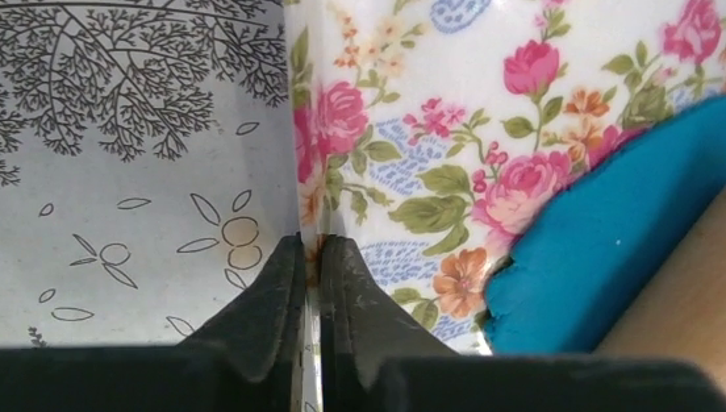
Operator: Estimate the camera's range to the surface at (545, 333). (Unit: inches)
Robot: 7.4 in
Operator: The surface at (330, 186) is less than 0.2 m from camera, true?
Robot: yes
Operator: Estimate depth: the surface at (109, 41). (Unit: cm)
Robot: 11.5 cm
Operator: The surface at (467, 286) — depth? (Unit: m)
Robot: 0.175 m
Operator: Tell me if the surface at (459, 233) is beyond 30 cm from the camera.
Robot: no
